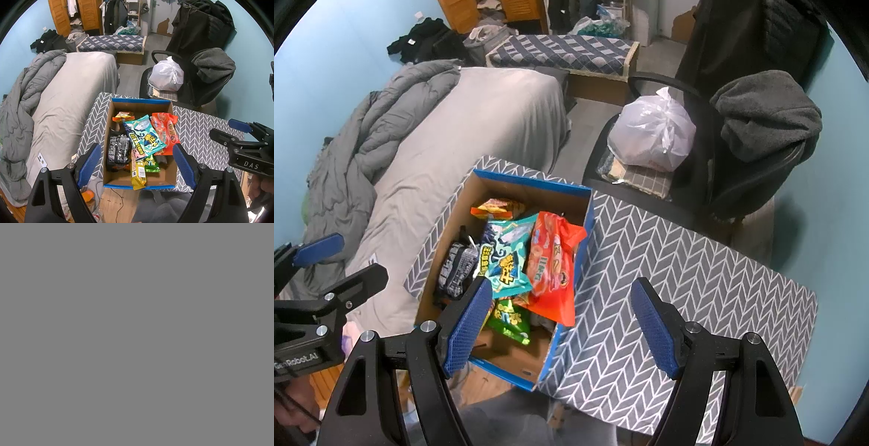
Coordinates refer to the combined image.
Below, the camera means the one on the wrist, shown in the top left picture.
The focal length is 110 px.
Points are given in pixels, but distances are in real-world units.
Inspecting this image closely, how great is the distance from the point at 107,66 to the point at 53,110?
702 millimetres

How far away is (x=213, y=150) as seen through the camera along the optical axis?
0.398 meters

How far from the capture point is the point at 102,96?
0.497 m

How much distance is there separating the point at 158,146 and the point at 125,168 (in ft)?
0.468

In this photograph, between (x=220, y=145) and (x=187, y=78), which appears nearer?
(x=220, y=145)

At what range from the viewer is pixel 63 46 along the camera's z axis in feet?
3.827

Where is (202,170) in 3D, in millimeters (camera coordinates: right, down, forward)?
(58, 49, 70)

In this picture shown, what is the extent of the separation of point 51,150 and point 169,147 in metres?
0.844

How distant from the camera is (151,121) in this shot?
0.356 m

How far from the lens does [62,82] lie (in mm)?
848

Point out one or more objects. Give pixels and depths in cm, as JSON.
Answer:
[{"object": "black office chair", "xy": [196, 82], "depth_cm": 67.5}, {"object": "open cardboard box", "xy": [140, 105], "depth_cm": 40.1}, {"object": "white plastic bag", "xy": [167, 77], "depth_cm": 66.0}, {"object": "grey sheet", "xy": [68, 103], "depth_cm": 75.8}, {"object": "teal bag", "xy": [144, 135], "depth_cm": 32.4}, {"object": "green pack", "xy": [151, 163], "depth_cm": 30.9}]

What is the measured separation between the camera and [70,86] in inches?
32.45

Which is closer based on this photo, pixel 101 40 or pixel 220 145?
pixel 220 145

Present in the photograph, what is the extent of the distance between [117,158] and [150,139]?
11.6 centimetres

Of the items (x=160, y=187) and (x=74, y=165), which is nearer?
(x=74, y=165)

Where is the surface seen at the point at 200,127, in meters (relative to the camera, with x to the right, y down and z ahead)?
(0.315, 0.060, 0.446)

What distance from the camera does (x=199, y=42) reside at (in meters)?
0.673

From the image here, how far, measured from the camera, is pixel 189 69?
76.4 centimetres
